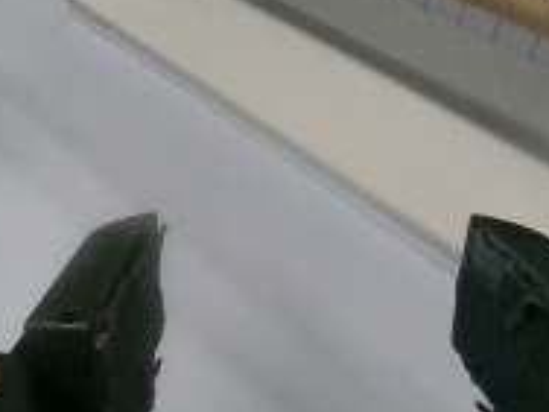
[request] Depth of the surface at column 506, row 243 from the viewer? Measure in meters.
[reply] 0.091 m, roughly.
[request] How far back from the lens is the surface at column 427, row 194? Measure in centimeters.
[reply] It's roughly 31.4 cm from the lens.
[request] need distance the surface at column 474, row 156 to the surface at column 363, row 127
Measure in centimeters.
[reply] Roughly 5.9 cm.
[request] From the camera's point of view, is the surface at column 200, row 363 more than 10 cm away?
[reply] yes
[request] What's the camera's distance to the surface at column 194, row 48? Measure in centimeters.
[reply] About 38.9 cm from the camera.
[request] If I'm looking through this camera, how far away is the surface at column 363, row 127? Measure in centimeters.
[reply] It's roughly 34.4 cm from the lens.
